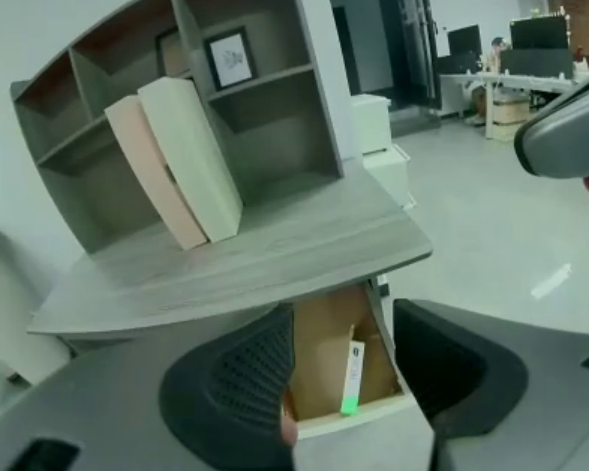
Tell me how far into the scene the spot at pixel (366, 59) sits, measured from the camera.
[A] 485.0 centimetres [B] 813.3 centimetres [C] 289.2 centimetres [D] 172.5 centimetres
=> [C]
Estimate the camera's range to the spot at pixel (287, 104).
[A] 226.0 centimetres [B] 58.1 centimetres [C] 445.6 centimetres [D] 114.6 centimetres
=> [B]
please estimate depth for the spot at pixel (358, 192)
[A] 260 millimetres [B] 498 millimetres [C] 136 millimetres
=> [B]
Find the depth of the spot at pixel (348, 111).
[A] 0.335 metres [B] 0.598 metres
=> [B]
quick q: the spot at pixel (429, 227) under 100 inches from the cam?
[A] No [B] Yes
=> [B]
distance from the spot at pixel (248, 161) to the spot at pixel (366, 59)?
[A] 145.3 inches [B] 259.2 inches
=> [A]
